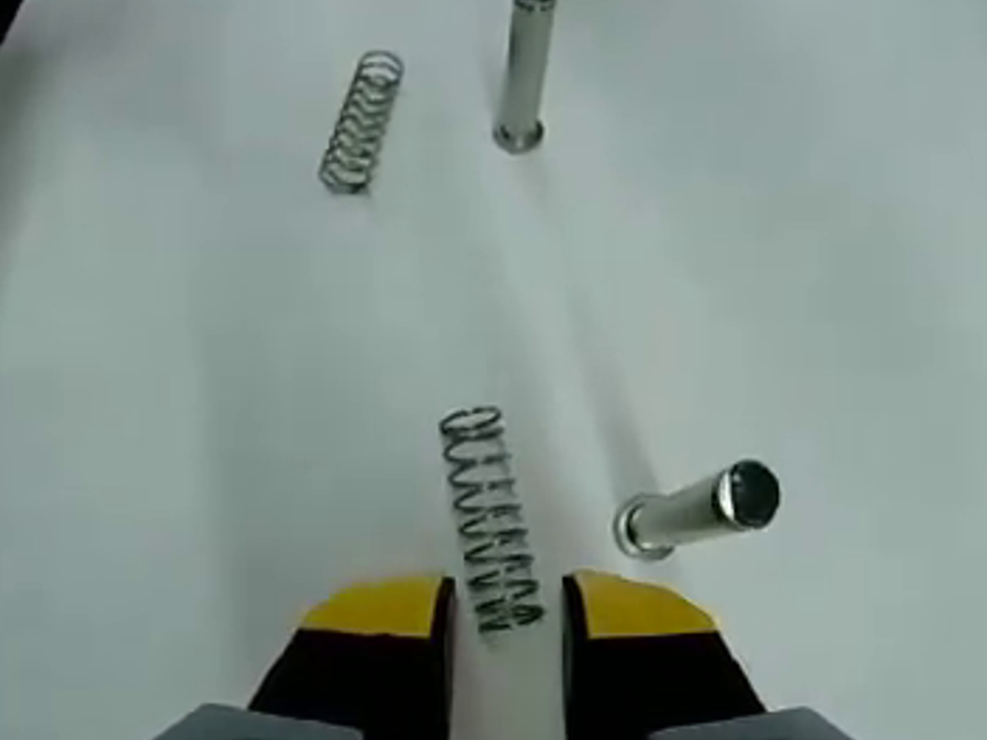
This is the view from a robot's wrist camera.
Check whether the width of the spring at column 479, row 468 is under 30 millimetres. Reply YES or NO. YES
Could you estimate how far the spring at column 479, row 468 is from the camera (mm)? 140 millimetres
